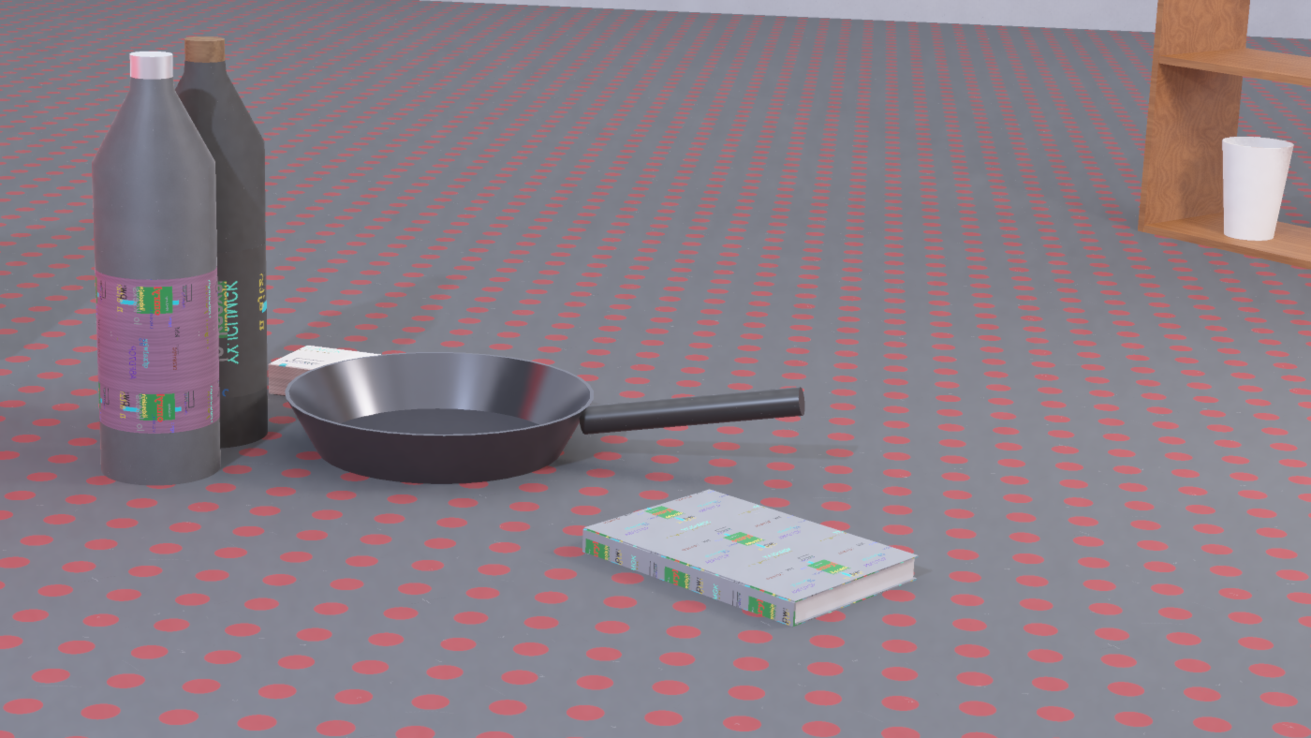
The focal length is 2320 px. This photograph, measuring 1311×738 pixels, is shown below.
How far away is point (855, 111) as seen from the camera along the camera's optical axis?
11.741 feet

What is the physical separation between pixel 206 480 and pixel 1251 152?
4.601ft

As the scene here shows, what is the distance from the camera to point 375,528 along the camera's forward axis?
1.629 meters

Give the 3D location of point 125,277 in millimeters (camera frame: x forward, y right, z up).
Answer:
(1666, -380, 66)

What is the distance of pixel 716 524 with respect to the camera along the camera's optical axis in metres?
1.607

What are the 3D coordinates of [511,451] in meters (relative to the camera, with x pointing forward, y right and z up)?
(1.729, -0.107, -0.062)

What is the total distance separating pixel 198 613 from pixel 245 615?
0.030 metres

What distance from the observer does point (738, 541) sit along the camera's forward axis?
157.5cm

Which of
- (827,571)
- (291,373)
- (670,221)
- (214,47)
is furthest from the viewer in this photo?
(670,221)

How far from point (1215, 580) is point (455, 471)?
553 mm

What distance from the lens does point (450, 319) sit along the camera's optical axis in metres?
2.219

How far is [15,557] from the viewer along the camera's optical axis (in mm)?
1548

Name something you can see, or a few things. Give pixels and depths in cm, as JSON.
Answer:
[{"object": "pan", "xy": [478, 408], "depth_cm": 190.9}]

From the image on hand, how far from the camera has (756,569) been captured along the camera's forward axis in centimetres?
152.2

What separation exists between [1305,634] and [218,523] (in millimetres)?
739

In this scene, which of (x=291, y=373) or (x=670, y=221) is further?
(x=670, y=221)

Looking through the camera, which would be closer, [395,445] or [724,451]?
[395,445]

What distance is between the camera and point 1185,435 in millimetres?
1921
